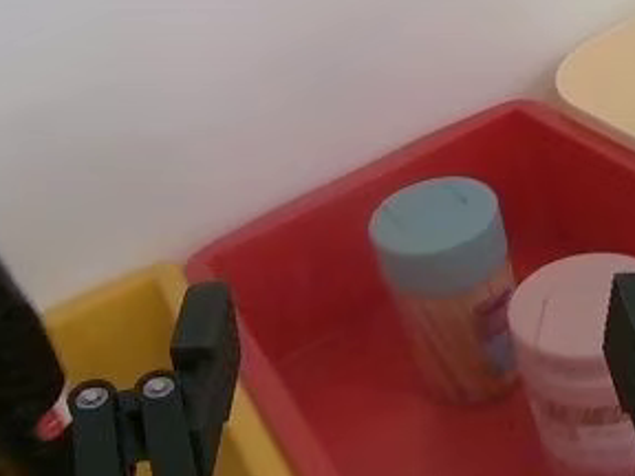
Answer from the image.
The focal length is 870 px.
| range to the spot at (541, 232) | 44cm |
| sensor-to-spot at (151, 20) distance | 36cm |
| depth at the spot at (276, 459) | 27cm |
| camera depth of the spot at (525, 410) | 35cm |
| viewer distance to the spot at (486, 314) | 33cm |
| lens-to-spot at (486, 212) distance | 33cm |
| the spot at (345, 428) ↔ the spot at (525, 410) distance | 8cm |
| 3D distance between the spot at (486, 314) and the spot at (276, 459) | 11cm |
